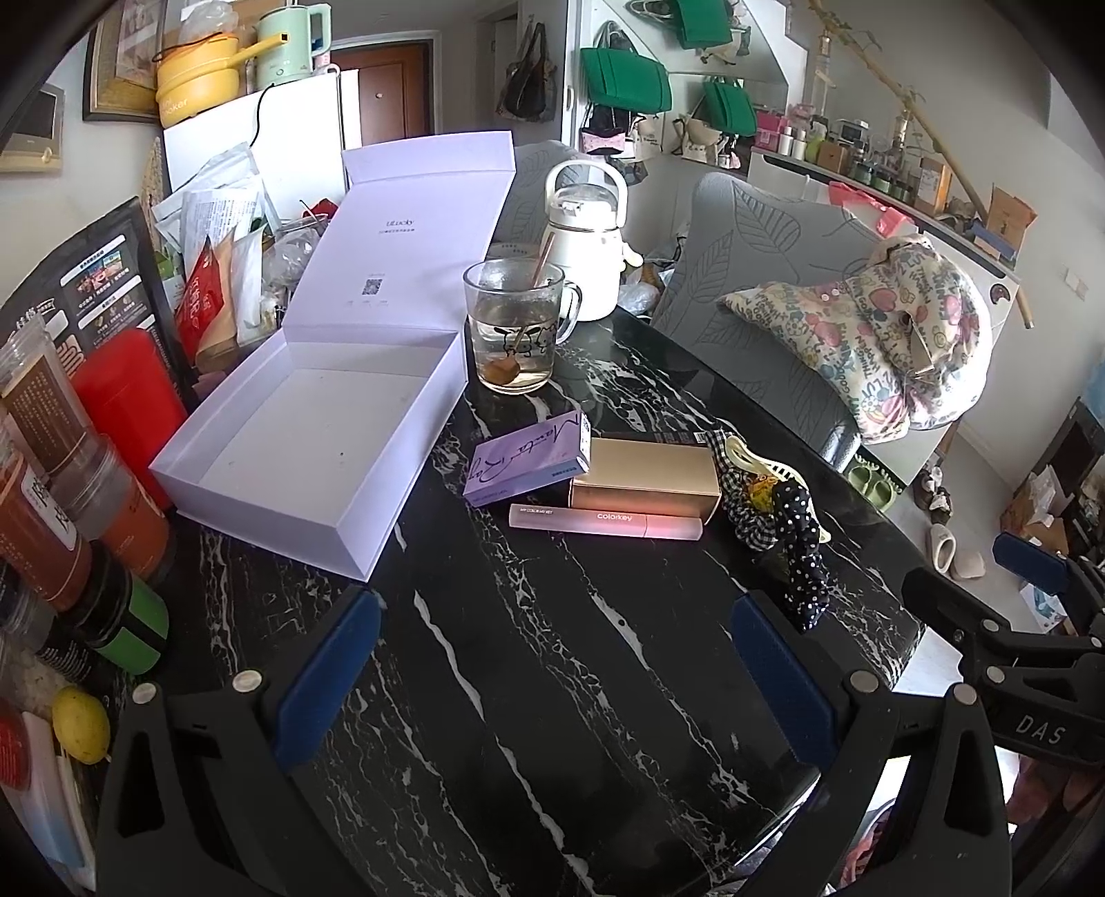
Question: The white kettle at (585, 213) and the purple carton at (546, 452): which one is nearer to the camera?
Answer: the purple carton

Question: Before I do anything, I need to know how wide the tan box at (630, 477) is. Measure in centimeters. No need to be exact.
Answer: 5 cm

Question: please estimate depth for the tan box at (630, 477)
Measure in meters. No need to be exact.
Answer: 0.27 m

